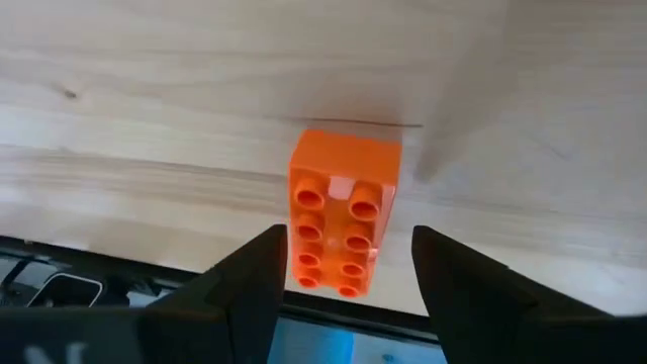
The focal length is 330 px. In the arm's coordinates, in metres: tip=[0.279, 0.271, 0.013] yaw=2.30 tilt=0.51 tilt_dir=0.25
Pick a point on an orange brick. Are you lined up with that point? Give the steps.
Orange brick: pixel (344, 211)
Where the gripper would land: (354, 234)
Offset right in the image ≈ -0.004 m
Offset up in the image ≈ 0.013 m
Image right, in the arm's axes = (cos(yaw), sin(yaw)) = (cos(2.30), sin(2.30)) = (-0.666, 0.746)
Image up, in the arm's axes = (-sin(yaw), cos(yaw)) = (-0.746, -0.666)
Move = offset right × image right + offset up × image up = -0.004 × (-0.666, 0.746) + 0.013 × (-0.746, -0.666) = (-0.007, -0.012) m
Goal = tip + move = (0.279, 0.271) + (-0.007, -0.012) = (0.272, 0.259) m
Distance to move = √((-0.007)² + (-0.012)²) = 0.014 m
Lined up (within 0.02 m)? 0.014 < 0.02, so yes
